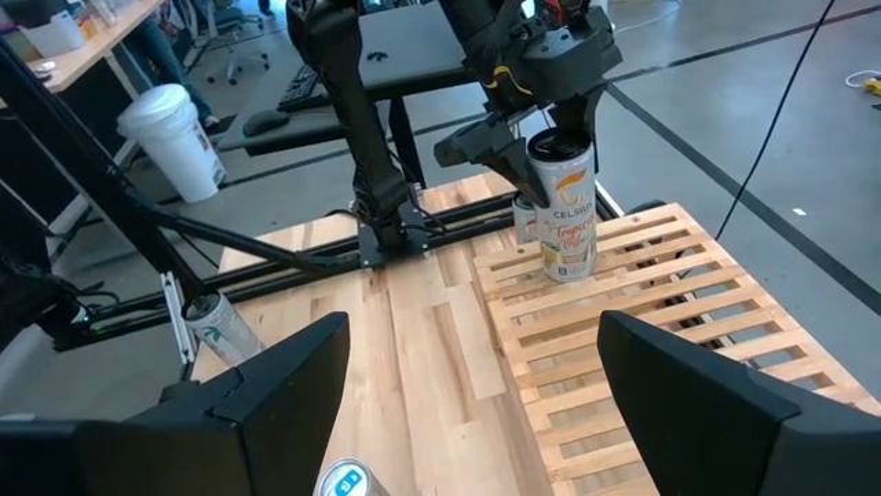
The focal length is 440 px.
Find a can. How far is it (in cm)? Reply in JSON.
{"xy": [212, 317], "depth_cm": 57.4}
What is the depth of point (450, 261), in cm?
77.2
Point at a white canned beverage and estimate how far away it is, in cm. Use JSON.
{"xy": [560, 157], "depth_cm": 37.6}
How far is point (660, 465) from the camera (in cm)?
8.3
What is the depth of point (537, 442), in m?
0.359
